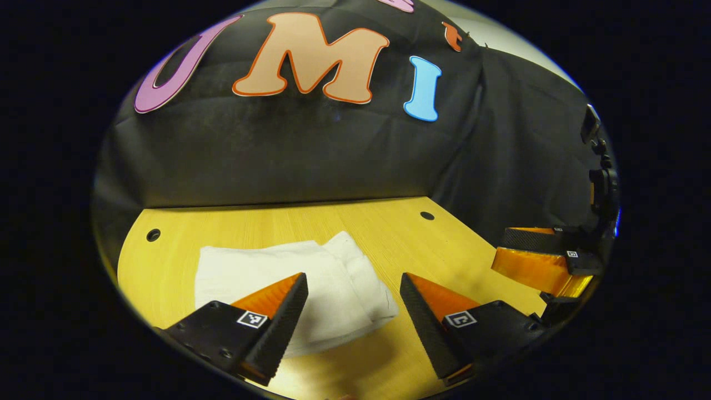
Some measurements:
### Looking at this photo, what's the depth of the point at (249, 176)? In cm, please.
32.7 cm

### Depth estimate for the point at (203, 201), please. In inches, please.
12.0 in

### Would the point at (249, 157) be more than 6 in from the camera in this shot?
yep

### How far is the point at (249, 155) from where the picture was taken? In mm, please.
298 mm

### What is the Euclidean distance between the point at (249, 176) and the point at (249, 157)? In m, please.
0.050 m

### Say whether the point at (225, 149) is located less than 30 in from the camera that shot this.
yep

